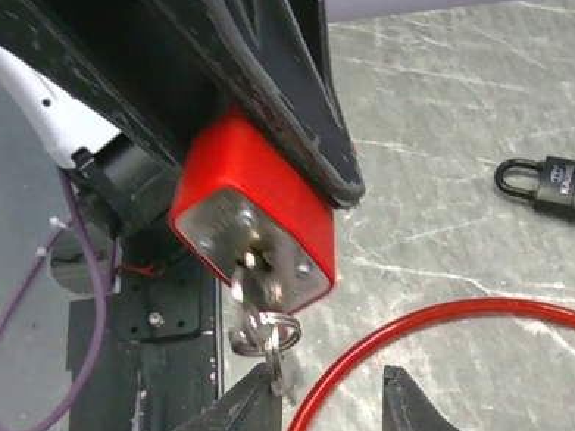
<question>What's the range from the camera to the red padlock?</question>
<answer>0.115 m.</answer>
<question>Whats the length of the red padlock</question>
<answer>0.039 m.</answer>
